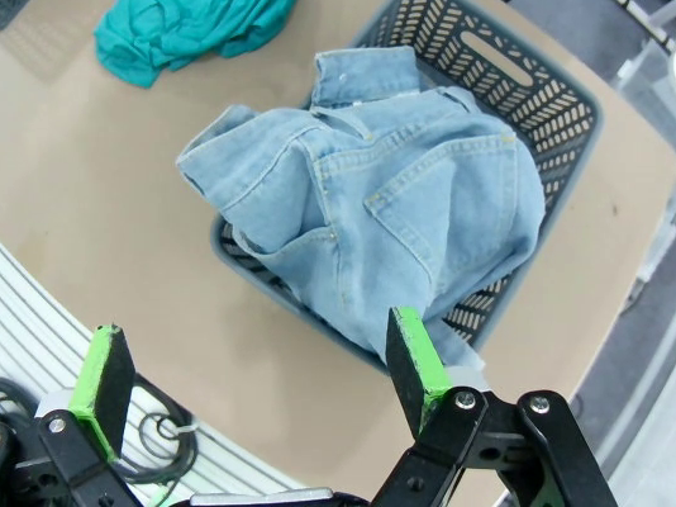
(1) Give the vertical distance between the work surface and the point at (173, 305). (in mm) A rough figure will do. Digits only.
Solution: 0
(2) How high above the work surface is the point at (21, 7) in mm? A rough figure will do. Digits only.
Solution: 0
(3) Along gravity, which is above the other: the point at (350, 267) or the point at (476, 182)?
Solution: point at (350, 267)
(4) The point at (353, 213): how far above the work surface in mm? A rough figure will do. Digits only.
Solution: 176
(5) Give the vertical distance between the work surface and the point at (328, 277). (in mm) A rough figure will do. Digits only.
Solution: 156
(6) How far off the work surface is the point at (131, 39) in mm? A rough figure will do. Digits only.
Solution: 21
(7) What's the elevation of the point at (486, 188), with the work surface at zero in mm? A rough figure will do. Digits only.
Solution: 150
